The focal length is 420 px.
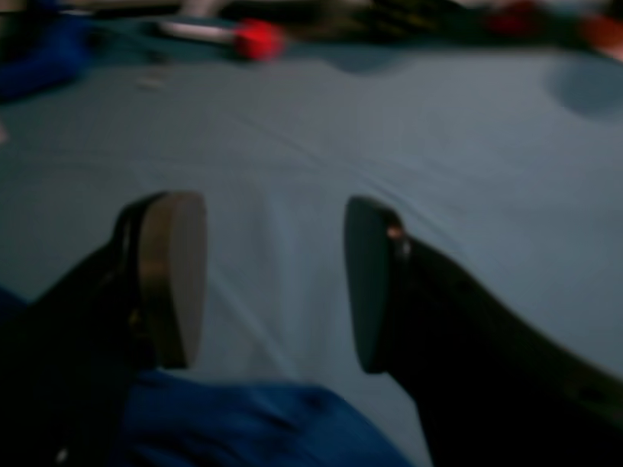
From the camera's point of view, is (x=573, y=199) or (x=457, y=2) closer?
(x=573, y=199)

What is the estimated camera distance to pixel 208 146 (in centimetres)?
40.5

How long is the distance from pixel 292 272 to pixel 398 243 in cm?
23.9

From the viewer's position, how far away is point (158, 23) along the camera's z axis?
527 mm

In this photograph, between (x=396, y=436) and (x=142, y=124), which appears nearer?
(x=396, y=436)

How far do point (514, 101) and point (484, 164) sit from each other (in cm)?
7.8

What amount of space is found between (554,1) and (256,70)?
0.312m

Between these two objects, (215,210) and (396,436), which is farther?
(215,210)

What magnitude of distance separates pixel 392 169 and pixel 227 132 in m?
0.167

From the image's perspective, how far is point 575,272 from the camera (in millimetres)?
293

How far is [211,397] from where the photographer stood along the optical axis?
0.264 m

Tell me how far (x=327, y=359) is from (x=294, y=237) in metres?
0.101

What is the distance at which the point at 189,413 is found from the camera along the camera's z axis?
25.9 cm

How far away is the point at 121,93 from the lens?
1.530 ft

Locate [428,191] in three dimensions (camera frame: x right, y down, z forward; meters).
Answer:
(0.092, -0.033, 0.342)

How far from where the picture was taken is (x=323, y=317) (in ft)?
0.979

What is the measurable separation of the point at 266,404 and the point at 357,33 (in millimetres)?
391

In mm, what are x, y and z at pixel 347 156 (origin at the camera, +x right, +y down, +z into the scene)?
(30, -67, 373)

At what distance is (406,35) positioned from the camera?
1.459ft

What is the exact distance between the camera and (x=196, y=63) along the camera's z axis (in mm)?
478

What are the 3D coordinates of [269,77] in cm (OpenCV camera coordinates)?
(-4.6, -16.7, 44.7)
